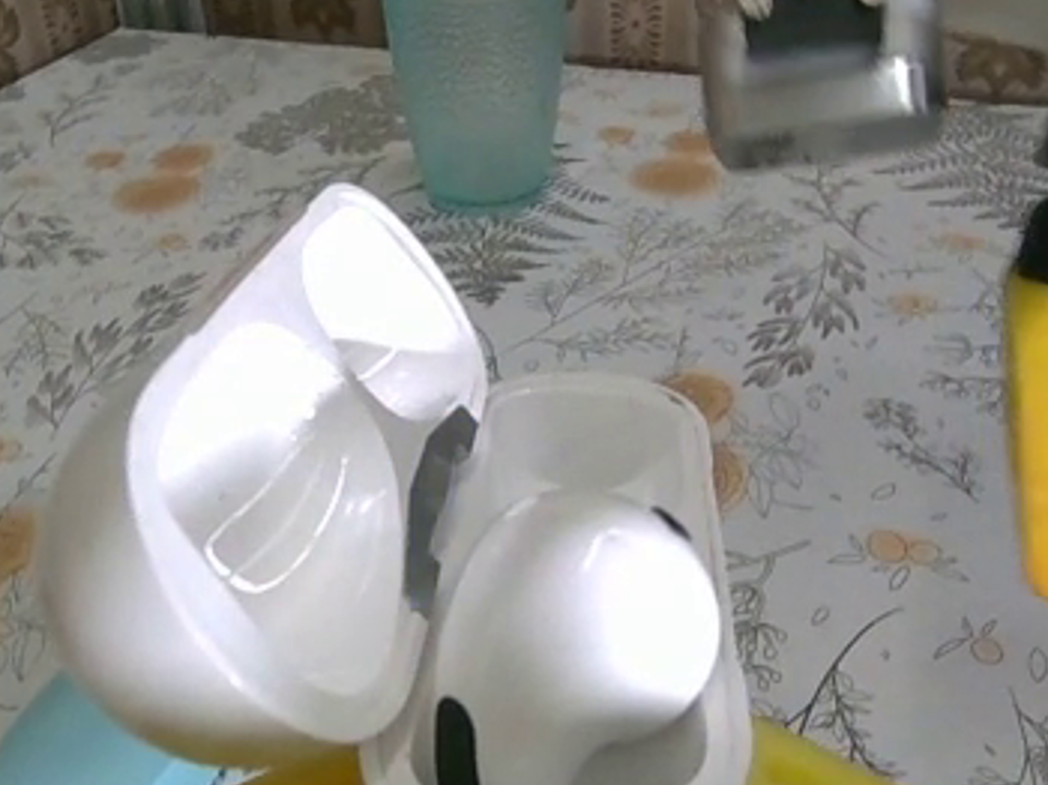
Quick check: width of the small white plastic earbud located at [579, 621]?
16 mm
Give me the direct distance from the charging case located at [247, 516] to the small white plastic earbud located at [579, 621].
19 mm
